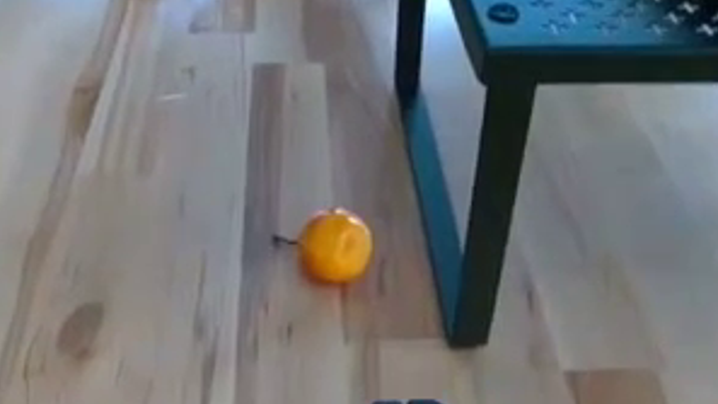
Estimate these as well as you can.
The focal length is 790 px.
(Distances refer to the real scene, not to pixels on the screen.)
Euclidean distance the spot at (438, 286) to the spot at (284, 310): 7 centimeters
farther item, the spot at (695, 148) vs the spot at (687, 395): the spot at (695, 148)
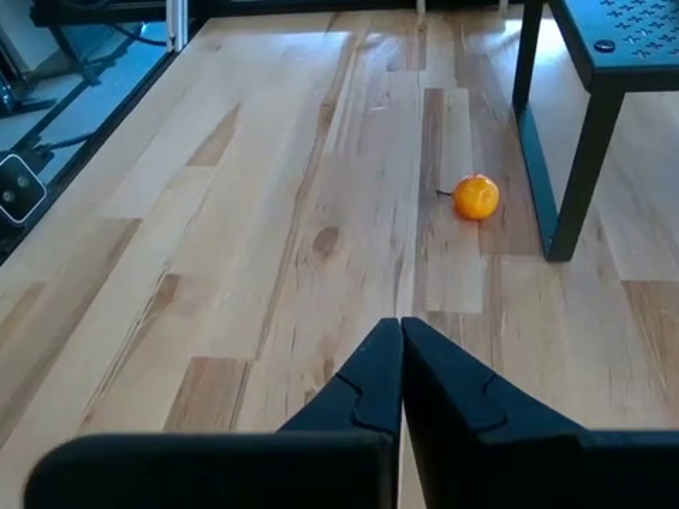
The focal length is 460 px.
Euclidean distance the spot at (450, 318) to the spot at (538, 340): 5 centimeters
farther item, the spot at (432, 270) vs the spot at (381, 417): the spot at (432, 270)
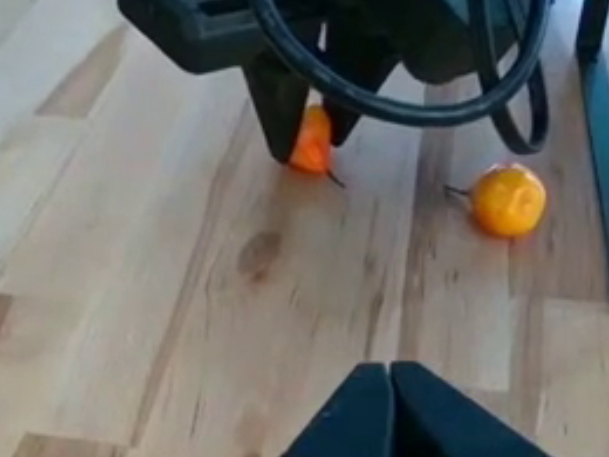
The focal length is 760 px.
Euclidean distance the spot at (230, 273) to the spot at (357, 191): 8 centimeters
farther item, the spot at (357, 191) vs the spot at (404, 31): the spot at (357, 191)
